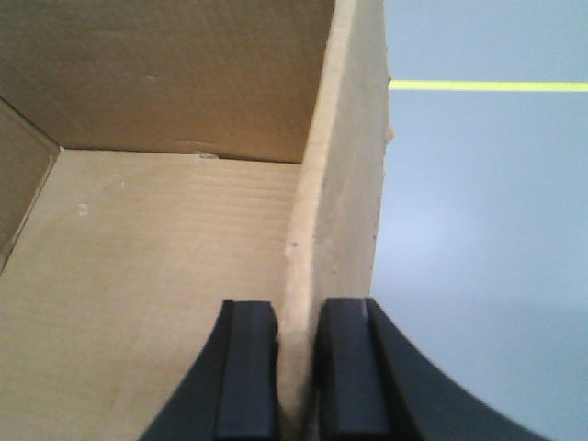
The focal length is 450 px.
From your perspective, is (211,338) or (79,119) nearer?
(211,338)

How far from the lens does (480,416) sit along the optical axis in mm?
66

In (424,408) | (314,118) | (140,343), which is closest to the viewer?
(424,408)

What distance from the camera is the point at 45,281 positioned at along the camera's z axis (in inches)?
13.59

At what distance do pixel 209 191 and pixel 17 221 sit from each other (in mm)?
169

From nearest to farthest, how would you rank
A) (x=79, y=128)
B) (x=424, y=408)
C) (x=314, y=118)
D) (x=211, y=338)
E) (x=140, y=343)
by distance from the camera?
(x=424, y=408) < (x=211, y=338) < (x=314, y=118) < (x=140, y=343) < (x=79, y=128)

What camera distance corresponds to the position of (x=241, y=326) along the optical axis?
0.094 metres

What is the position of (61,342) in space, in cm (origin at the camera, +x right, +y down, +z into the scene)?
(-16.2, 9.6, 32.0)

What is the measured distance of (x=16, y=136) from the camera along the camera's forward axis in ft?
1.238

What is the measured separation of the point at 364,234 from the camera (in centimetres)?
17.2

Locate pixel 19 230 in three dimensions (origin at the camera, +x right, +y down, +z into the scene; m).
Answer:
(-0.227, 0.021, 0.380)

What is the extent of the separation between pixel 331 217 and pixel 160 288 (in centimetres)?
23.7

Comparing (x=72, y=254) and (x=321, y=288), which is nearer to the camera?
(x=321, y=288)

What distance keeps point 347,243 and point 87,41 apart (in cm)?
22.0

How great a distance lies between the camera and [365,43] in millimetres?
149

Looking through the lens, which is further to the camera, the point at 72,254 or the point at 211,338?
the point at 72,254

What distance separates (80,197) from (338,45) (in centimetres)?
30.9

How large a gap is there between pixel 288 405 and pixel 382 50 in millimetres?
154

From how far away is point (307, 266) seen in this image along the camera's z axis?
0.097 m

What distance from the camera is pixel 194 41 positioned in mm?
256

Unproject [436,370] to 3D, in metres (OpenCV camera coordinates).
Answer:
(0.025, 0.028, 0.078)

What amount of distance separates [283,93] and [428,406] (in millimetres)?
236

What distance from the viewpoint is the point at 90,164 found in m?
0.388
